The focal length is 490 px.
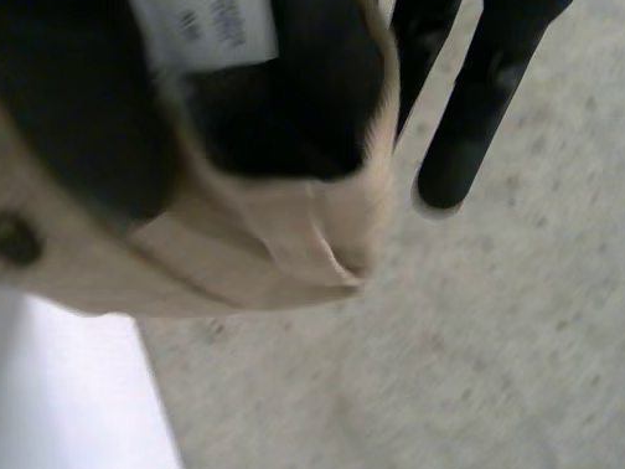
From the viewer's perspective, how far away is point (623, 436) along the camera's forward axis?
0.428 m

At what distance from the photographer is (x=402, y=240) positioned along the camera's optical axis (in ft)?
1.614

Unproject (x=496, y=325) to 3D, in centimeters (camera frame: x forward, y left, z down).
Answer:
(46.1, -16.8, 8.3)

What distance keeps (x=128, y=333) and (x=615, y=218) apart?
18.60 inches

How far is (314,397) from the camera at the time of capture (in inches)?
18.12

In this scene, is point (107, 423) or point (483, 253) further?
point (483, 253)

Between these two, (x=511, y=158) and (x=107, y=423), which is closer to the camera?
(x=107, y=423)

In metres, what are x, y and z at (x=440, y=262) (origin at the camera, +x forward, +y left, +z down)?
(0.482, -0.123, 0.026)

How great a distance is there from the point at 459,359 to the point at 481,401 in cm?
3.9

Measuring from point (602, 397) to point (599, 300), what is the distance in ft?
0.273

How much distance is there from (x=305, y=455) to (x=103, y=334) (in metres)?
0.210

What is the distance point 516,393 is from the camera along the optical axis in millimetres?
444

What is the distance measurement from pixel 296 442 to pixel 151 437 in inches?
5.09

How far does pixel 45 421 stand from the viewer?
0.276 metres

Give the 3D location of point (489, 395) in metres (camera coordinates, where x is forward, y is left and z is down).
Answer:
(0.447, -0.155, 0.141)

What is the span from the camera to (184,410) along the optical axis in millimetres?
470

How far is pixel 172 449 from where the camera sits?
44.6 centimetres

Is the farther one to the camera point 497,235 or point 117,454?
point 497,235

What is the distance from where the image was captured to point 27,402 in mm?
268

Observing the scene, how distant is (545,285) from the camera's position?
0.466 meters

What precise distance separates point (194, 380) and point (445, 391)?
236mm
